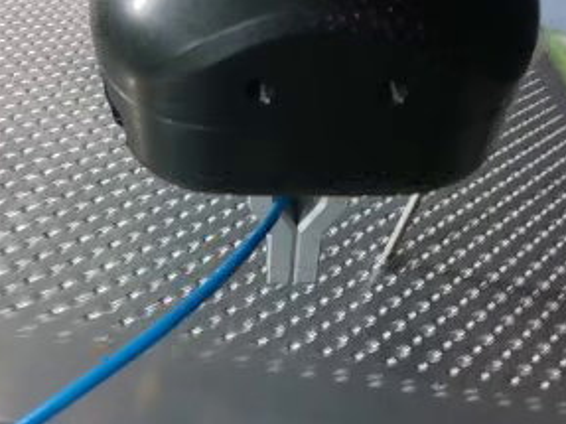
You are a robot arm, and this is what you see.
<question>Tell me how far it is between point 46,379 and point 424,340. In mm, please. Digits only.</question>
<answer>227</answer>
<question>Could you estimate how far point 109,275 is from the camera, in mm? Digits only.</question>
<answer>363</answer>
<question>which of point 424,340 and point 2,36 does the camera see from farther away</question>
<answer>point 2,36</answer>
<question>In terms of depth, which comes first from the camera: point 290,330 or point 46,379?</question>
<answer>point 46,379</answer>
<question>How far is point 243,223 from me, looking through this camera, in mm? Digits only.</question>
<answer>427</answer>
<question>Tell me how far it is between point 267,415 and point 109,275. In mm, please. Digits only.</question>
<answer>129</answer>
<question>Give the 3D distance separating point 243,223 and point 290,330. In mm, please. Digits only.</question>
<answer>96</answer>
<question>Is point 267,415 more distant from the camera than 570 mm? Reply YES or NO.</question>
<answer>NO</answer>
